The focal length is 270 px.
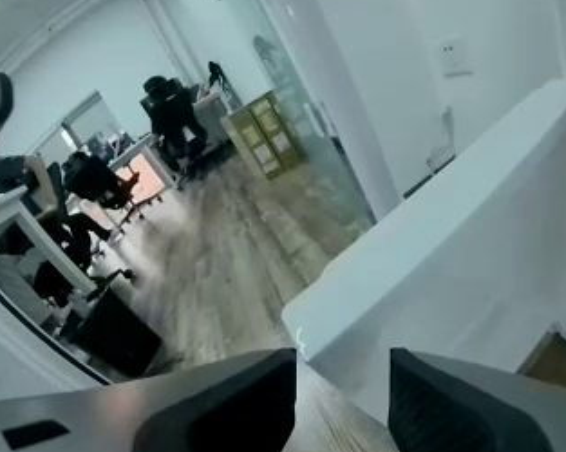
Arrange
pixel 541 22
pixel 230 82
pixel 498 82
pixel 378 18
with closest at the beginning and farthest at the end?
pixel 541 22, pixel 498 82, pixel 378 18, pixel 230 82

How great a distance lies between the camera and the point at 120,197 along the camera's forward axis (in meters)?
3.270

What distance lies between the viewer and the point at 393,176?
25.18 inches

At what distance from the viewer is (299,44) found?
0.496 metres

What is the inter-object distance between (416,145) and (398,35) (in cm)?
27.3

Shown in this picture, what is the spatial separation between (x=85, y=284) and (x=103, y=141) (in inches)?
121.53

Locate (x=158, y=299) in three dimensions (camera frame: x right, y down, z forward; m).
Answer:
(-0.612, 0.353, 1.305)

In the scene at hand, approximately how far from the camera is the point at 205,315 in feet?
3.177

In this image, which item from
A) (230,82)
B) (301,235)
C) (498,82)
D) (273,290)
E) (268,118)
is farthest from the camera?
(230,82)

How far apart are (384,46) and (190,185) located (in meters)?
2.891

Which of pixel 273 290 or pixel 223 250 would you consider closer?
pixel 273 290

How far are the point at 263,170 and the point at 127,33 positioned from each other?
341.0 centimetres

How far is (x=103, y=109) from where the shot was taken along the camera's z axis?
3.342 m

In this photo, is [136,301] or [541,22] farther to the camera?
[136,301]

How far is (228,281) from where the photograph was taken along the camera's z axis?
1059 mm

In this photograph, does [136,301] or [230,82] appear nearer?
[136,301]

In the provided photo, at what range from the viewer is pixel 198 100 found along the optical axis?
3.365 m

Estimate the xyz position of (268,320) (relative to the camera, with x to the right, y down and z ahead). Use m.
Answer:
(-0.046, 0.268, 0.766)

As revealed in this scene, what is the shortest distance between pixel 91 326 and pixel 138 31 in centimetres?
405.9

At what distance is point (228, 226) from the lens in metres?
1.497

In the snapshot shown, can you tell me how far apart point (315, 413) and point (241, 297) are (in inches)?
19.85

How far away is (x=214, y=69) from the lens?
313.0cm

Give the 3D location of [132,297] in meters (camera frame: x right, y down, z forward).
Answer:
(-0.874, 0.408, 1.524)
